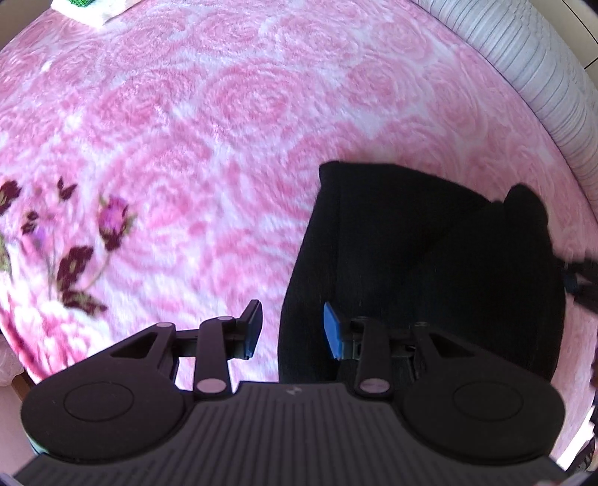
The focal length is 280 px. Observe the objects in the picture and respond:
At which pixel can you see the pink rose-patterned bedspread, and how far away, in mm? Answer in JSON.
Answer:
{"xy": [224, 131], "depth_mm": 247}

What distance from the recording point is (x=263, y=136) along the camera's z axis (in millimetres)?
255

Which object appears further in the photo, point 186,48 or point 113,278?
point 186,48

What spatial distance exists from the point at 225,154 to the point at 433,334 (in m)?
0.221

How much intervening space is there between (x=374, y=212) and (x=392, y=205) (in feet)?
0.056

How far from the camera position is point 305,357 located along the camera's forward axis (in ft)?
0.622

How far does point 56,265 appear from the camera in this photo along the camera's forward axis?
185 millimetres

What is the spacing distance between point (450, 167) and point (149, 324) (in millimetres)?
353

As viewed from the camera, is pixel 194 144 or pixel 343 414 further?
pixel 194 144

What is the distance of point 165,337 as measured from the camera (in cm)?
8.5

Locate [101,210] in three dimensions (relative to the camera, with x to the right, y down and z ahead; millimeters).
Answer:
(-173, -29, 206)

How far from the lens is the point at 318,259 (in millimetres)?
211

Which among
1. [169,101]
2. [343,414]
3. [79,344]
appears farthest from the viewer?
[169,101]

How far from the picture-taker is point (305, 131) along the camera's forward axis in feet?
0.871

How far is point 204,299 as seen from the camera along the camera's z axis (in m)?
0.214

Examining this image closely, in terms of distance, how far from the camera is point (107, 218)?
206mm

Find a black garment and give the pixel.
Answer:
[429, 261]

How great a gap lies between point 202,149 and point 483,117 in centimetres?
39.1

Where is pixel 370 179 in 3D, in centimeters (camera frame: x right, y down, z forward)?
(5.9, -5.2, 22.0)
